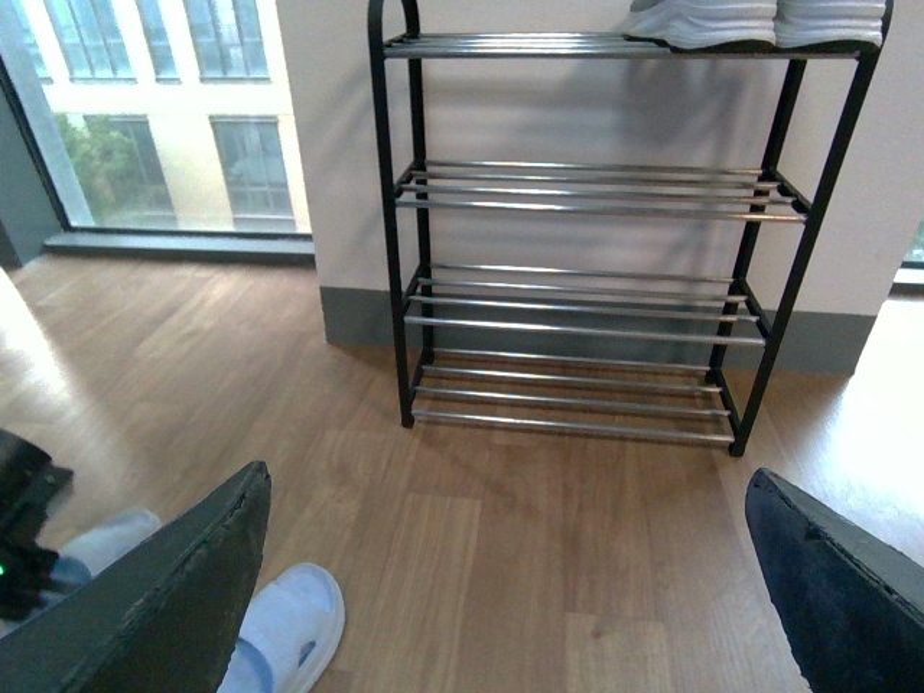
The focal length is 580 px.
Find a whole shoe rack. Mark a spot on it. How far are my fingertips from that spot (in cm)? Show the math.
Where the fingertips would meet: at (507, 482), depth ≈ 10.0 cm
Whole shoe rack: at (469, 386), depth ≈ 98.5 cm
Forward = object depth − fingertip depth = 98.5 − 10.0 = 88.5 cm
Right of the fingertips ≈ 0.5 cm
Down from the fingertips ≈ 3.3 cm
Distance = √(forward² + right² + down²) = √(88.5² + 0.5² + 3.3²) = 88.6 cm
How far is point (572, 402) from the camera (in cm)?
91.1
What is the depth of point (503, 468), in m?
0.818
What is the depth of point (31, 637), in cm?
6.1
